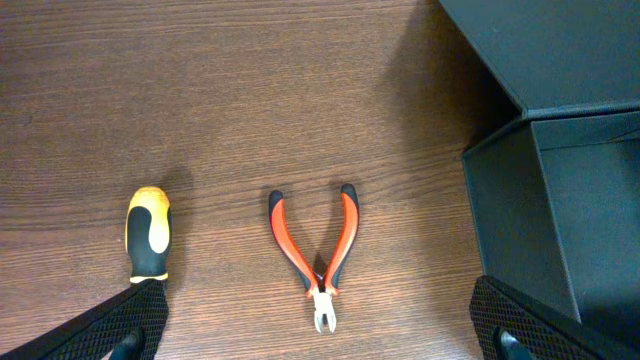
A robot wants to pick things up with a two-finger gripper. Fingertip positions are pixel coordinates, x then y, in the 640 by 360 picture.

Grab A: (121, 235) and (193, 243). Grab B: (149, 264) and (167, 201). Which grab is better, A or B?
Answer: A

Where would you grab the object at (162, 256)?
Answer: [[158, 285], [160, 182]]

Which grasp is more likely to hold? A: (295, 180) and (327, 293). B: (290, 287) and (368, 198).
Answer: B

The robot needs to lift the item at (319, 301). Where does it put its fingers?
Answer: [[253, 222], [367, 247]]

